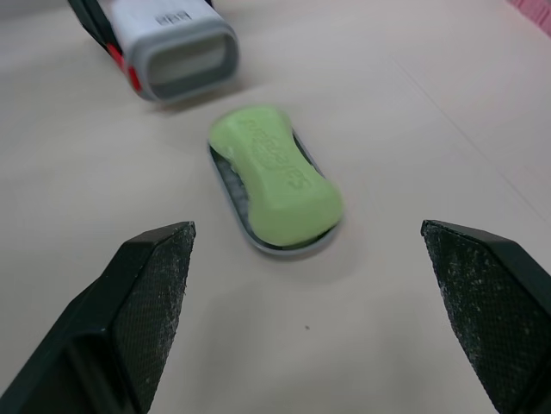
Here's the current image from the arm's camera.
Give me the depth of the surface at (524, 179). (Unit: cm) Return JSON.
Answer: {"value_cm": 20}
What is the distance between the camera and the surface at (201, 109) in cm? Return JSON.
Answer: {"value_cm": 22}
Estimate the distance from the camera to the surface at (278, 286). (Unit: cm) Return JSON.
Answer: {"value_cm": 16}
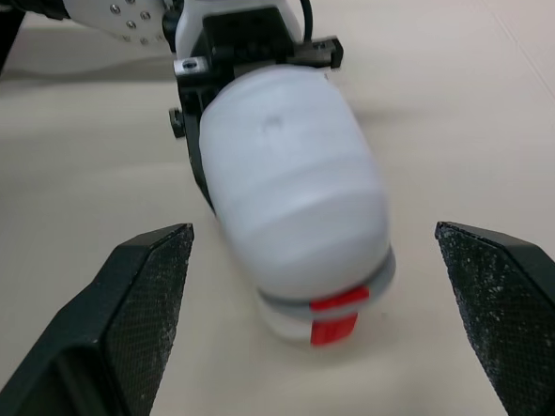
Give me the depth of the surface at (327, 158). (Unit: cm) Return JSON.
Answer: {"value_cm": 11}
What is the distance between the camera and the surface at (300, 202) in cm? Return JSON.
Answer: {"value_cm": 10}
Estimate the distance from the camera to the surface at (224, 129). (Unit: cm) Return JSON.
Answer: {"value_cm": 12}
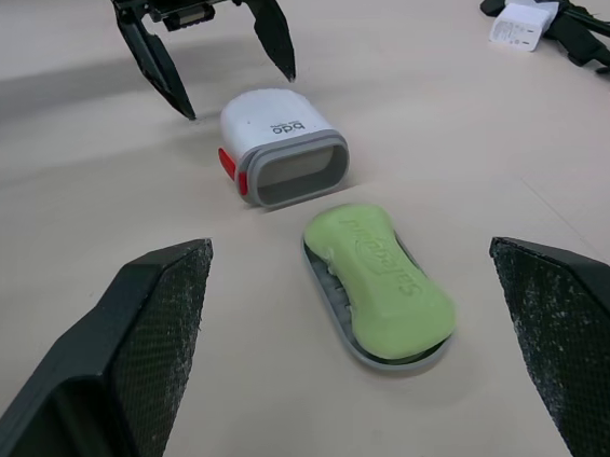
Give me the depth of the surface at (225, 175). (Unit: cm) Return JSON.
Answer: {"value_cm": 26}
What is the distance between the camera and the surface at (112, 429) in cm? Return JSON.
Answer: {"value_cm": 6}
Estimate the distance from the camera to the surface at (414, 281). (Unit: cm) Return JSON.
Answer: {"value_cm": 19}
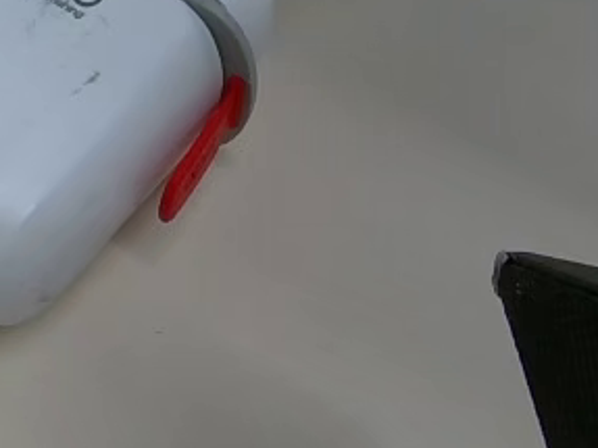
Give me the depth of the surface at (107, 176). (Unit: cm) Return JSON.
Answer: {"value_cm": 14}
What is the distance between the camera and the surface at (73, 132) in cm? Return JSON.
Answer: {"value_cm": 14}
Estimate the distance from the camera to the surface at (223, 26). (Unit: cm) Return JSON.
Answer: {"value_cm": 16}
